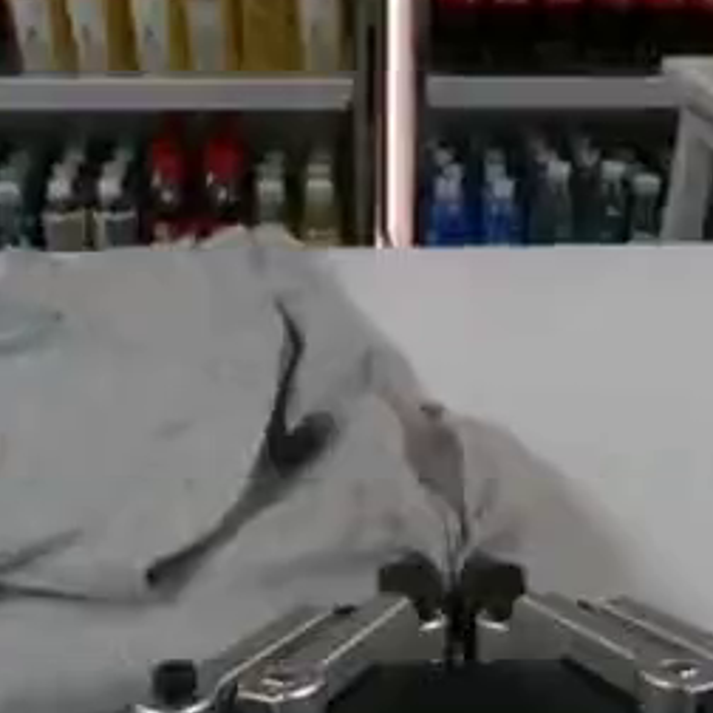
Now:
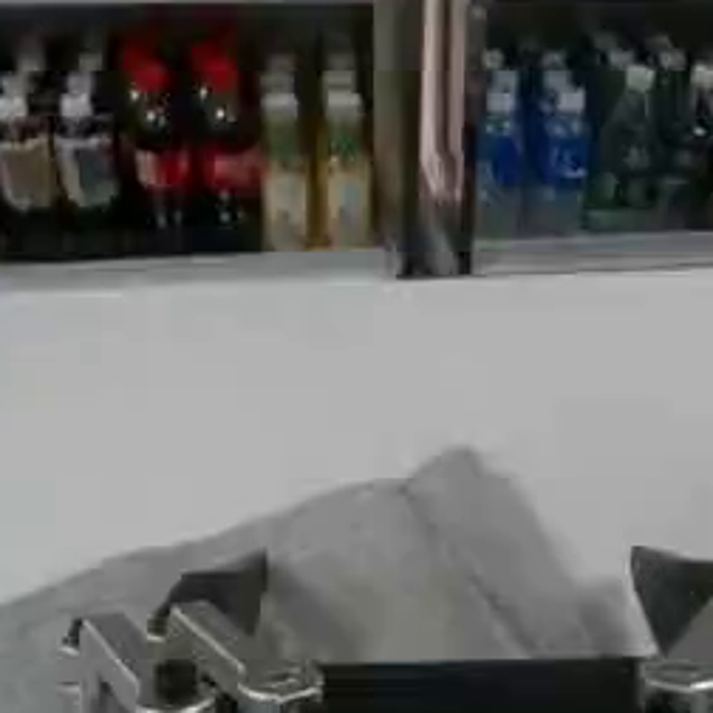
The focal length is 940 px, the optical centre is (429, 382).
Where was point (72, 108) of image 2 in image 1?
[106, 189]
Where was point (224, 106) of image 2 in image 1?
[227, 187]
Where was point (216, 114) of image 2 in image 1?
[220, 194]
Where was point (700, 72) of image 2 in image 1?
[608, 166]
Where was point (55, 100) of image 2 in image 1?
[93, 183]
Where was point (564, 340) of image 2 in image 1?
[376, 275]
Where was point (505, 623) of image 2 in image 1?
[304, 369]
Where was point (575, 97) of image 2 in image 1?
[507, 185]
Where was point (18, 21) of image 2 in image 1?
[67, 125]
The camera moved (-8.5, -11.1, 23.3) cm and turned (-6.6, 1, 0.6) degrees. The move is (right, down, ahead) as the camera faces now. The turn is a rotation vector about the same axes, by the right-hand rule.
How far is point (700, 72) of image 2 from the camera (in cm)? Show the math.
Match in image 1: (608, 166)
Lens distortion: small
Corrected for the turn = (608, 166) rotated by (6.6, -1, -0.6) degrees = (594, 47)
Disparity in x = 594 - 700 = -106 px
Pixels from centre = 594 - 429 = 165 px
Depth = (focal length * move right - pixels from centre * move ahead) / disparity = (940 * (-8.5) - 165 * 23.3) / (-106) = (-7990 - 3844.5) / (-106) = -11834.5 / (-106) = 111.6 cm
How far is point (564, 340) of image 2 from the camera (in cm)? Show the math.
Match in image 1: (376, 275)
Lens distortion: small
Corrected for the turn = (376, 275) rotated by (6.6, -1, -0.6) degrees = (357, 164)
Disparity in x = 357 - 564 = -207 px
Pixels from centre = 357 - 429 = -72 px
Depth = (focal length * move right - pixels from centre * move ahead) / disparity = (940 * (-8.5) - (-72) * 23.3) / (-207) = (-7990 - (-1677.6)) / (-207) = -6312.4 / (-207) = 30.5 cm
